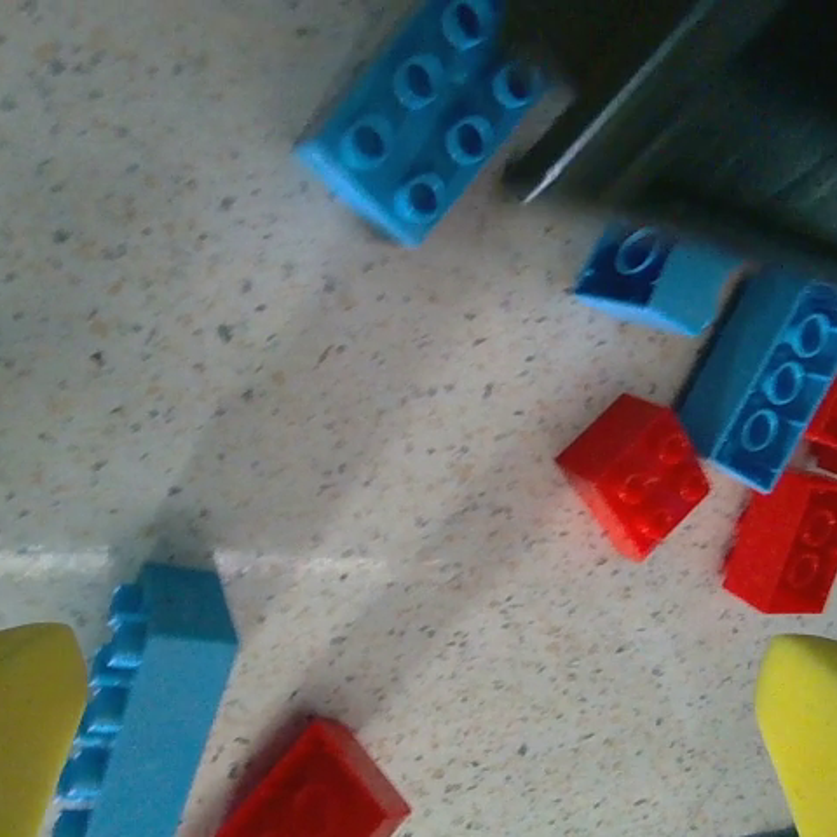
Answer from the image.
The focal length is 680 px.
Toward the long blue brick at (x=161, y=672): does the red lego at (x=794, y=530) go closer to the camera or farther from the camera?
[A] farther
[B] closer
[B]
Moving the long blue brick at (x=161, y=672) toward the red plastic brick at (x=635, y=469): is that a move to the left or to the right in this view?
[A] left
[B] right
[B]
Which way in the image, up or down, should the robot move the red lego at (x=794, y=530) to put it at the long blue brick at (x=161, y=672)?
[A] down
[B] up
[A]
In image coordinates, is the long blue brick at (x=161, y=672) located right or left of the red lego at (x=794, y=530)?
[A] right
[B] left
[B]
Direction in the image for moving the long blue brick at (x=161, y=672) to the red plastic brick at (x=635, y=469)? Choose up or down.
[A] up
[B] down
[A]
